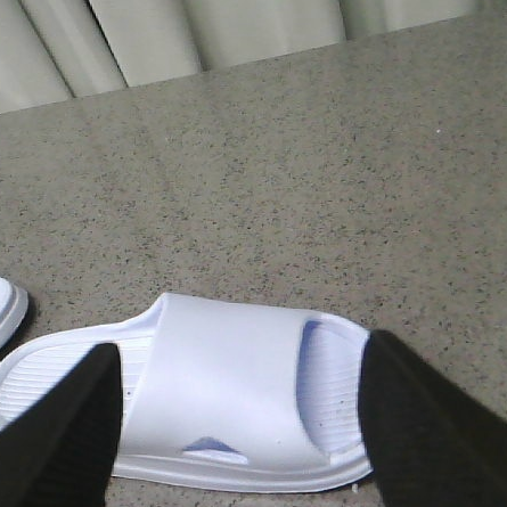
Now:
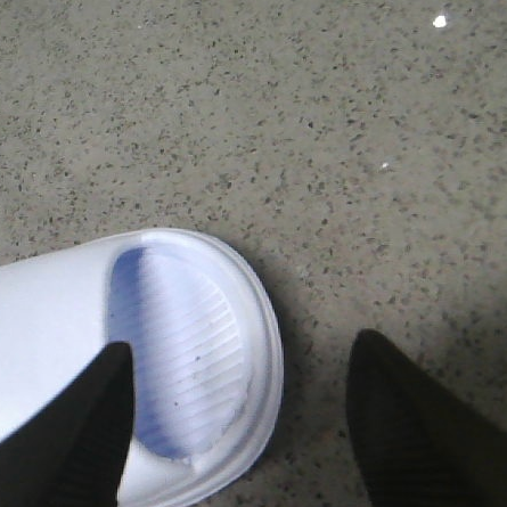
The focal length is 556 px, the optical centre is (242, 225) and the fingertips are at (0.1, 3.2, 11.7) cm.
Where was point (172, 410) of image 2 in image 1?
[318, 428]
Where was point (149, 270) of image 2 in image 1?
[319, 339]
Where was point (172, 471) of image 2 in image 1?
[318, 456]
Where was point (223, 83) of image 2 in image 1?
[392, 237]
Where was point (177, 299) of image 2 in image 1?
[336, 362]
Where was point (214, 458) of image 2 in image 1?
[345, 460]
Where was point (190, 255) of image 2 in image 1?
[352, 336]
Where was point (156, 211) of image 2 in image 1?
[324, 305]
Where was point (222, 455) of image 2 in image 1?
[350, 460]
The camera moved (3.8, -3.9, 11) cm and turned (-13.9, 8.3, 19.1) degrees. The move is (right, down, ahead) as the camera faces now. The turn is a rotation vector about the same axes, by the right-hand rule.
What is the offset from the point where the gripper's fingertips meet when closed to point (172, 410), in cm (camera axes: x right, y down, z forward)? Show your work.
Match in image 1: (318, 428)
Lens distortion: small
Without the rotation = (318, 428) rotated by (13.9, -8.3, -19.1) degrees = (273, 265)
Shift in y = 265 − 410 = -145 px
Pixels from centre = 265 − 225 = 40 px
Depth = (focal length × move down − pixels from centre × move ahead) ÷ shift = (556 × (-3.9) − 40 × 11) ÷ (-145) = (-2168.4 − 440) ÷ (-145) = -2608.4 ÷ (-145) = 18.0 cm
Right of the camera = (x − centre x) × depth ÷ focal length = (172 − 242) × 18.0 ÷ 556 = -2.3 cm
Down from the camera = (y − centre y) × depth ÷ focal length = (410 − 225) × 18.0 ÷ 556 = 6.0 cm
From the fingertips = (right, down, depth) − fingertips = (-2.3, 6.0, 18.0) − (0.1, 3.2, 11.7) = (-2.4, 2.8, 6.3) cm
Is that point where the fingertips would close? no
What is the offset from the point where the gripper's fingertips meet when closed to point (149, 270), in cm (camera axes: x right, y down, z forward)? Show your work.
Match in image 1: (319, 339)
Lens distortion: small
Without the rotation = (319, 339) rotated by (13.9, -8.3, -19.1) degrees = (249, 187)
Shift in x = 249 − 149 = 100 px
Pixels from centre = 249 − 242 = 7 px
Depth = (focal length × move right − pixels from centre × move ahead) ÷ shift = (556 × 3.8 − 7 × 11) ÷ 100 = (2112.8 − 77) ÷ 100 = 2035.8 ÷ 100 = 20.4 cm
Right of the camera = (x − centre x) × depth ÷ focal length = (149 − 242) × 20.4 ÷ 556 = -3.4 cm
Down from the camera = (y − centre y) × depth ÷ focal length = (270 − 225) × 20.4 ÷ 556 = 1.7 cm
From the fingertips = (right, down, depth) − fingertips = (-3.4, 1.7, 20.4) − (0.1, 3.2, 11.7) = (-3.5, -1.5, 8.7) cm
Is that point where the fingertips would close? no
